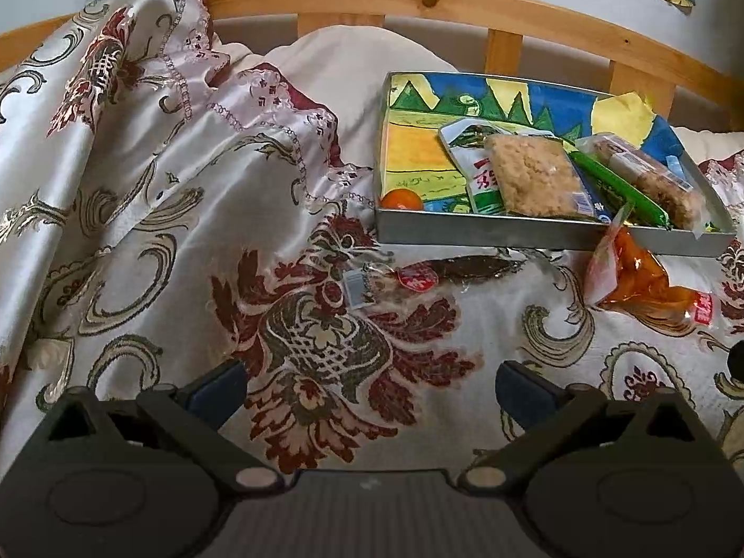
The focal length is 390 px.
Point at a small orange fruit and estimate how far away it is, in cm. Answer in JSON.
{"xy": [402, 199], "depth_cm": 29.0}
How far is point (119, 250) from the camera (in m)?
0.184
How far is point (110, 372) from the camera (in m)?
0.133
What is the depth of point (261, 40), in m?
0.479
